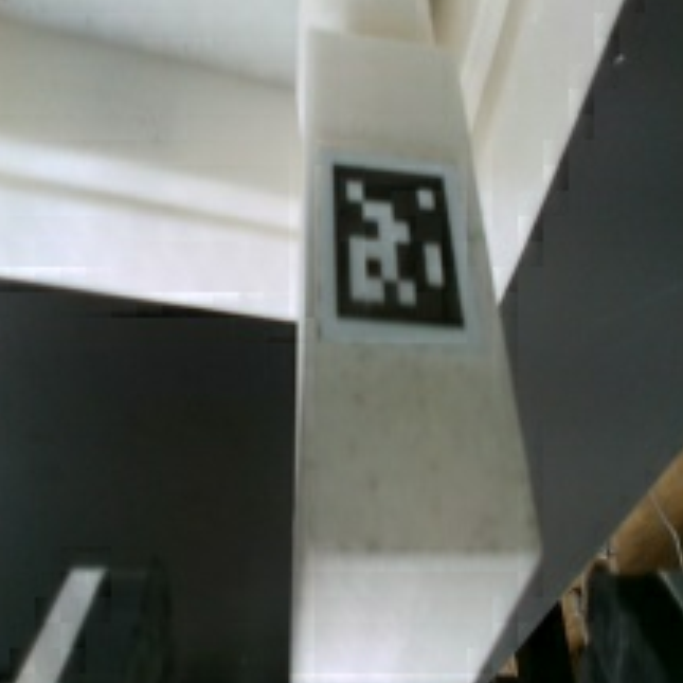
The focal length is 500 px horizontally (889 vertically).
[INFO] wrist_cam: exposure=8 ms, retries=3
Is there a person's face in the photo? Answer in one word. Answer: No
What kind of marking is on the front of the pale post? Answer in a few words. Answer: A black-and-white pixelated square code
Tell me how far into the scene the leg at (398, 433) sits, measured from the camera. In inches, please. Round it. Answer: 3
From where the camera stands, is the surface at (71, 347) or the surface at (366, 427) closer? Answer: surface at (366, 427)
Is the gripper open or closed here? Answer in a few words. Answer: It is open
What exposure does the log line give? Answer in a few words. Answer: 8 ms
